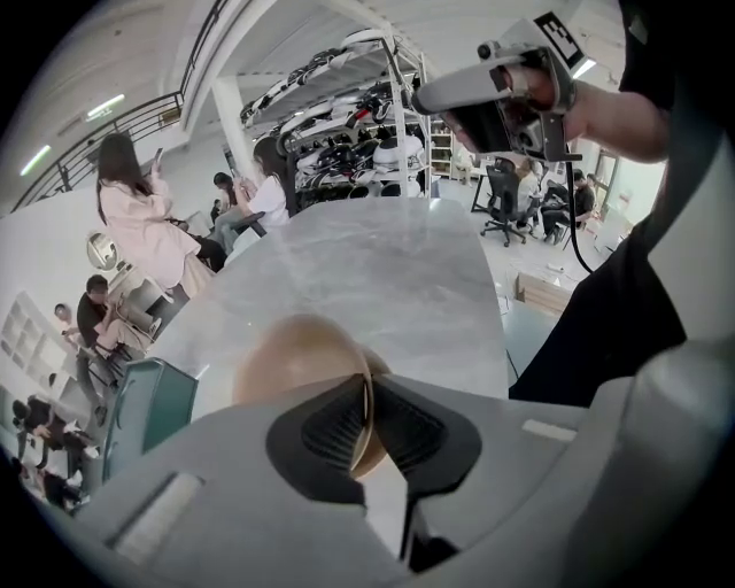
extra camera distance point [427, 188] compared to point [387, 307]: 1251 mm
d(point [343, 219], point [387, 307]): 405 mm
estimated depth of point [343, 219]: 552 mm
range to point [380, 264]: 340 mm
Euclidean point [380, 264]–point [466, 246]: 199 mm
lens-to-point [466, 246] distance: 347 mm
point [507, 260] distance from viewpoint: 1783 mm
